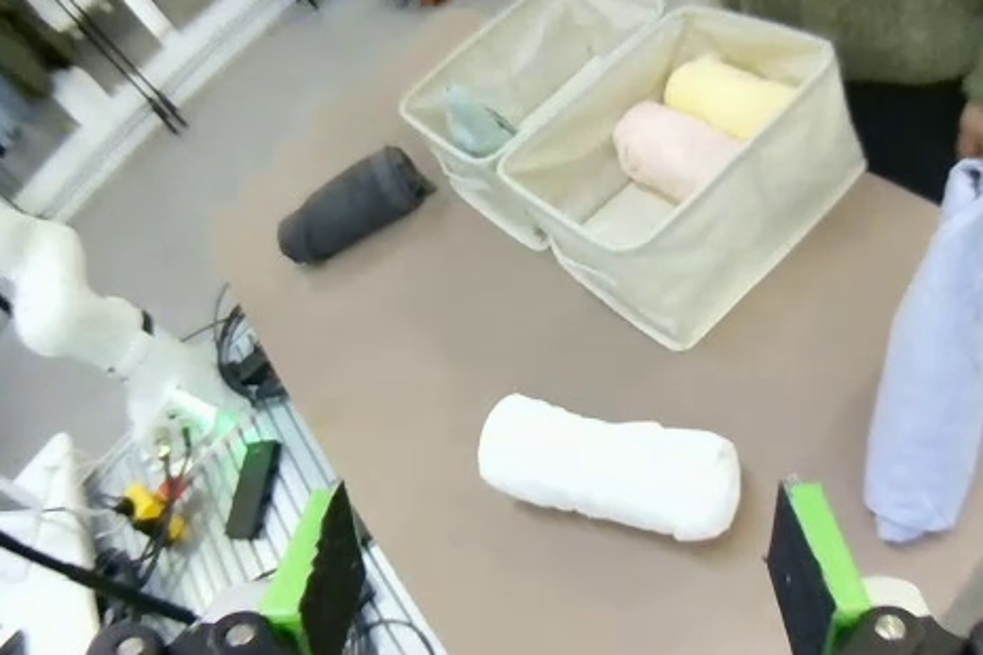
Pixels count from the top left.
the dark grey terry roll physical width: 8.7 cm
